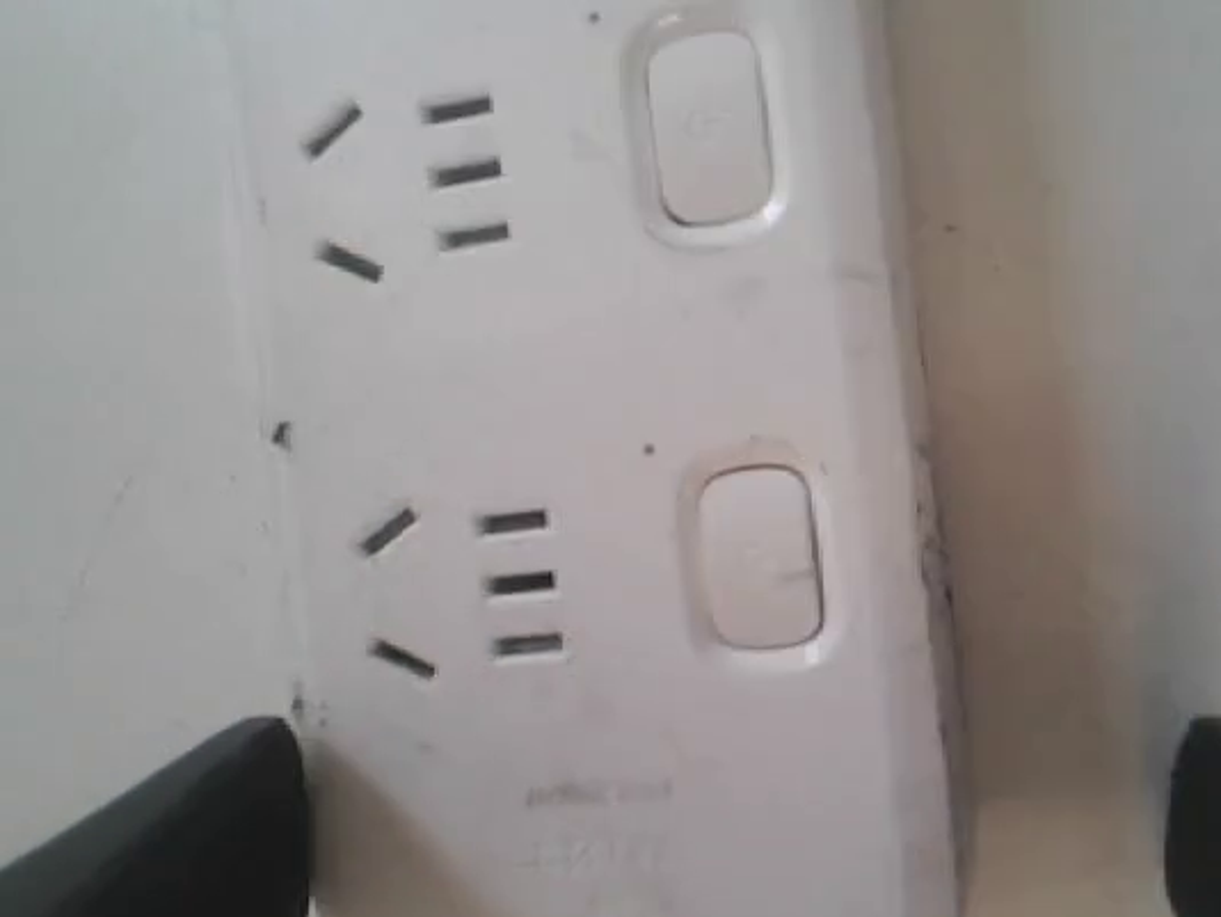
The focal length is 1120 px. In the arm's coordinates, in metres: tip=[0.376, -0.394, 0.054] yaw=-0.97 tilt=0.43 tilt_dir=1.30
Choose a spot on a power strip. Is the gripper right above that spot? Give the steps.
Power strip: at (597, 367)
Going straight down, the gripper lands at: (743, 798)
Offset right in the image: about -0.011 m
Offset up in the image: about 0.045 m
Image right, in the arm's axes = (cos(yaw), sin(yaw)) = (cos(-0.97), sin(-0.97)) = (0.565, -0.825)
Image up, in the arm's axes = (-sin(yaw), cos(yaw)) = (0.825, 0.565)
Move = offset right * image right + offset up * image up = -0.011 * (0.565, -0.825) + 0.045 * (0.825, 0.565) = (0.031, 0.034) m
Target = tip + move = (0.376, -0.394) + (0.031, 0.034) = (0.407, -0.360) m
Distance to move = sqrt(0.031^2 + 0.034^2) = 0.046 m
Lined up (within 0.02 m)? 0.046 >= 0.02, so no
